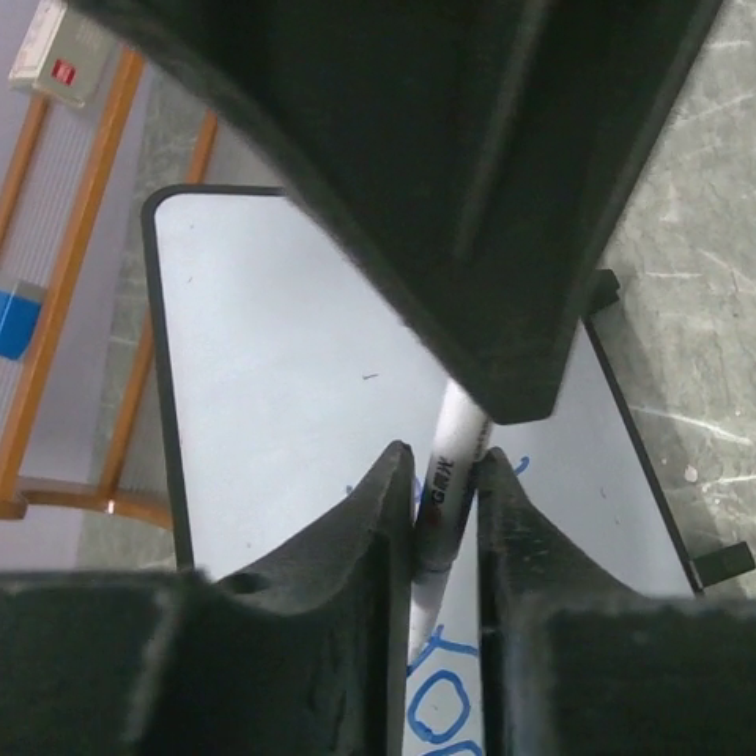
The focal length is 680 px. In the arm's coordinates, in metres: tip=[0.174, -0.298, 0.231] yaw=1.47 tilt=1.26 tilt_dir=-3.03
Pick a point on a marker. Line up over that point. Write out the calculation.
Marker: at (460, 440)
Where the gripper would land: (718, 538)
Gap right in the image ≈ 0.017 m (as if seen from straight overhead; perspective puts the point's pixel left of the landing spot)
Gap up in the image ≈ -0.002 m
Image right, in the arm's axes = (cos(yaw), sin(yaw)) = (cos(1.47), sin(1.47)) = (0.101, 0.995)
Image up, in the arm's axes = (-sin(yaw), cos(yaw)) = (-0.995, 0.101)
Move = gap right × image right + gap up × image up = 0.017 × (0.101, 0.995) + (-0.002) × (-0.995, 0.101) = (0.004, 0.017) m
New position = tip + move = (0.174, -0.298) + (0.004, 0.017) = (0.178, -0.281) m
Distance to move = √(0.004² + 0.017²) = 0.017 m
Lined up to begin with (within 0.02 m)? 0.017 < 0.02, so yes
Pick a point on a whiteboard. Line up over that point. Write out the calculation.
Whiteboard: at (303, 381)
Where the gripper would land: (718, 538)
Gap right in the image ≈ -0.125 m
Gap up in the image ≈ 0.057 m
Image right, in the arm's axes = (cos(yaw), sin(yaw)) = (cos(1.47), sin(1.47)) = (0.101, 0.995)
Image up, in the arm's axes = (-sin(yaw), cos(yaw)) = (-0.995, 0.101)
Move = gap right × image right + gap up × image up = -0.125 × (0.101, 0.995) + 0.057 × (-0.995, 0.101) = (-0.069, -0.119) m
New position = tip + move = (0.174, -0.298) + (-0.069, -0.119) = (0.105, -0.417) m
Distance to move = √((-0.069)² + (-0.119)²) = 0.138 m
Lined up to begin with (within 0.02 m)? 0.138 ≥ 0.02, so no
